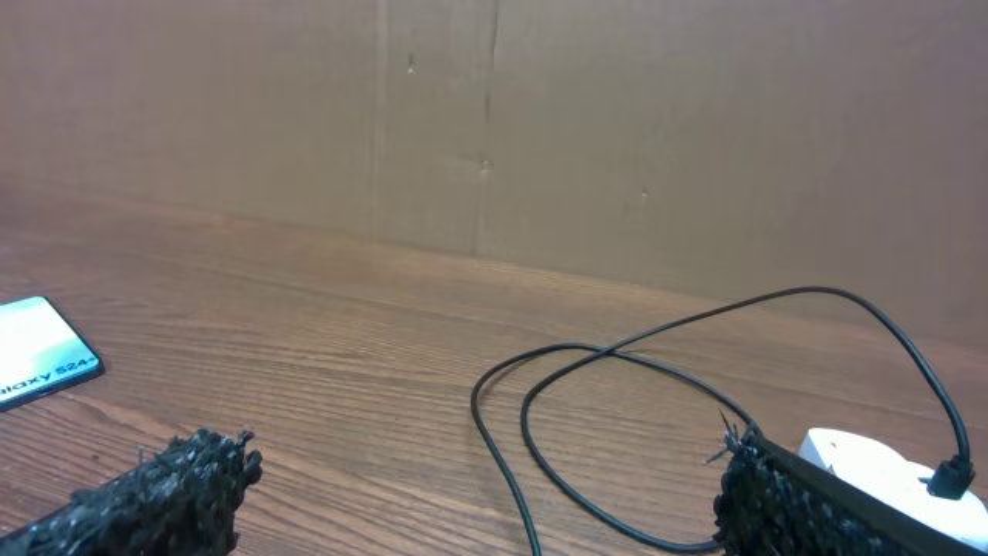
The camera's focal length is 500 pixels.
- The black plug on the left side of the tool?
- Nope.
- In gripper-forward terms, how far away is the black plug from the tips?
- 12.7 centimeters.
